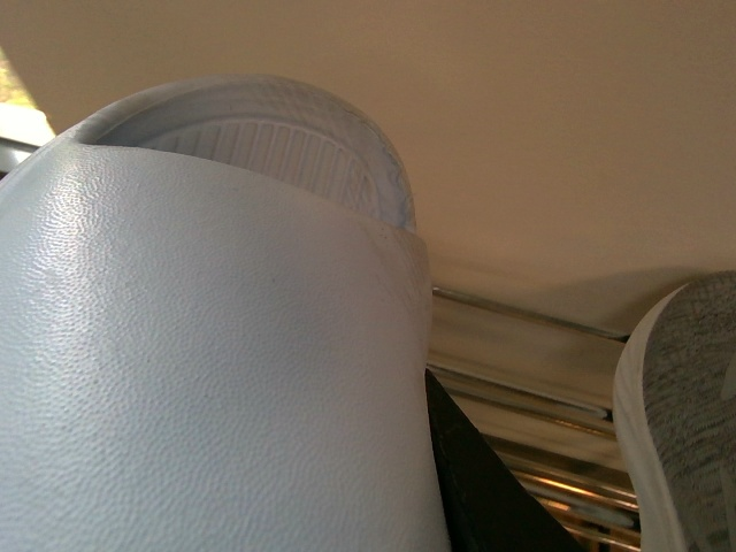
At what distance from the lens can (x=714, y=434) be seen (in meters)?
0.223

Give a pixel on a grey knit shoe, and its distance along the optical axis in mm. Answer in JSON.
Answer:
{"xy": [690, 403], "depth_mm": 243}

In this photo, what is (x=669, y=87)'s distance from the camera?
23.2cm

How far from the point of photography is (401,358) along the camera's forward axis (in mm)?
78

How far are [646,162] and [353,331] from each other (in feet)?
0.877

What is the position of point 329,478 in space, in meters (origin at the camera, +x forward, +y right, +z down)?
(0.062, -0.005, 0.027)

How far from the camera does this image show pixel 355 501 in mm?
61

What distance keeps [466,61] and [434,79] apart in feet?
0.067

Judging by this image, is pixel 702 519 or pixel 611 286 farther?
pixel 611 286

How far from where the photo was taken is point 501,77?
24.8cm

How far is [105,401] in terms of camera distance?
0.202ft

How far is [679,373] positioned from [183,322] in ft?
0.938

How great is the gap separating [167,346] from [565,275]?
343 millimetres

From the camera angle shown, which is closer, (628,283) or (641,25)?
(641,25)

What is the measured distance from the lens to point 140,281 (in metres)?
0.065

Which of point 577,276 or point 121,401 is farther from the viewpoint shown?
point 577,276

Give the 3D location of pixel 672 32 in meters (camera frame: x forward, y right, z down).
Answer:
(0.214, 0.143, -0.117)

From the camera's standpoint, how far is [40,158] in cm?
7.9
